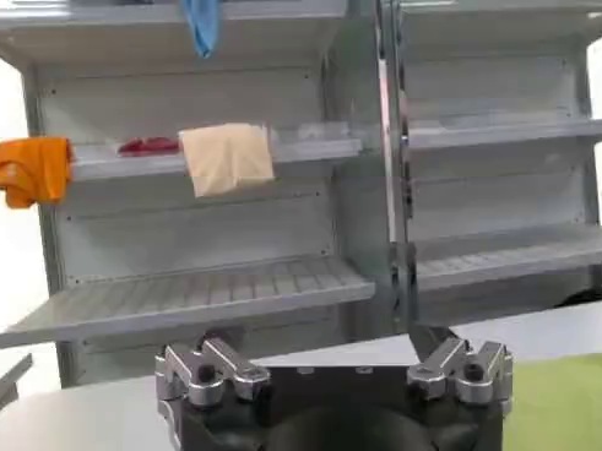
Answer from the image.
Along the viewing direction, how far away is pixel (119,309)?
approximately 0.984 m
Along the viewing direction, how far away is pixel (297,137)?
approximately 1.051 m
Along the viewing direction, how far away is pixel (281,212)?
approximately 1.344 m
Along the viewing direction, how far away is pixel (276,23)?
approximately 1.068 m
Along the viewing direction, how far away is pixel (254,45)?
approximately 1.228 m
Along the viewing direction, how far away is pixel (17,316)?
approximately 1.287 m
